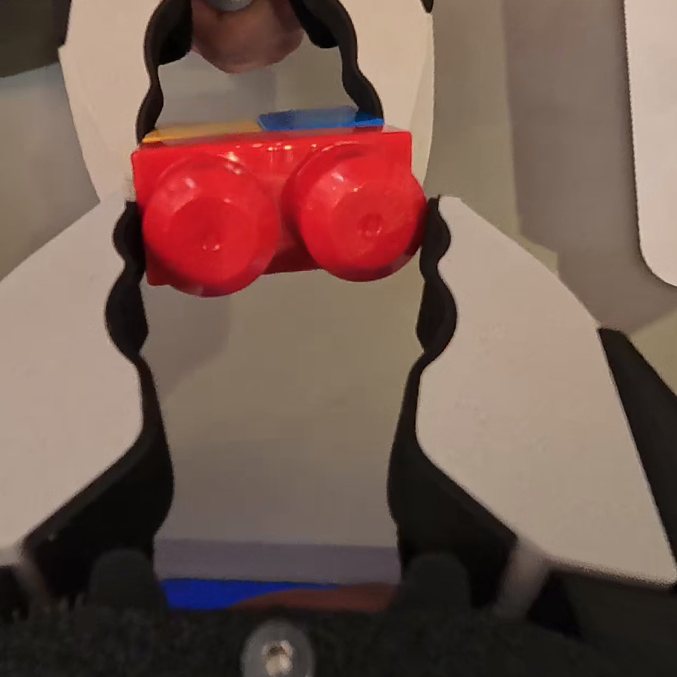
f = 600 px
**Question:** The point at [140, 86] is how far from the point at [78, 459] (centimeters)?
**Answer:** ~11.3 cm.

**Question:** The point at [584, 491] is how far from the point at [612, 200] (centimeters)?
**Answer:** ~32.6 cm.

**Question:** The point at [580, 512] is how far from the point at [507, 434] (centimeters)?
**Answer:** ~1.1 cm.

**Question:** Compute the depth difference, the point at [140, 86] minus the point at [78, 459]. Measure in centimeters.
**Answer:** ~7.6 cm.

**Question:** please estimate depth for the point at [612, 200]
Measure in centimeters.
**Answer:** ~35.6 cm.

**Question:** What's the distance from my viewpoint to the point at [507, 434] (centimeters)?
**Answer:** ~7.9 cm.

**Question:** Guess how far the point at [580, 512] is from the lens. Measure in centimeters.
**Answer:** ~7.1 cm.

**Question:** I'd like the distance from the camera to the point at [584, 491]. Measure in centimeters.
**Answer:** ~7.4 cm.

